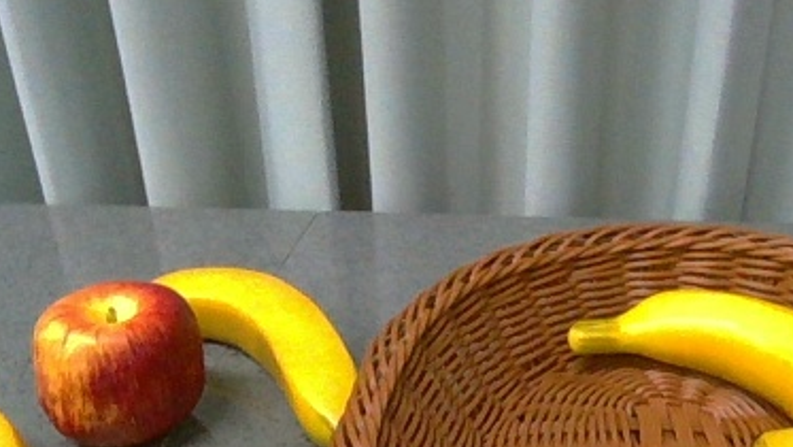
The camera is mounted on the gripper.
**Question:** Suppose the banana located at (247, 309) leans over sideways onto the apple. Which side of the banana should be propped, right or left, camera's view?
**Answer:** left

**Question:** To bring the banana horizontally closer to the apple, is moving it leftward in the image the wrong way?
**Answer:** no

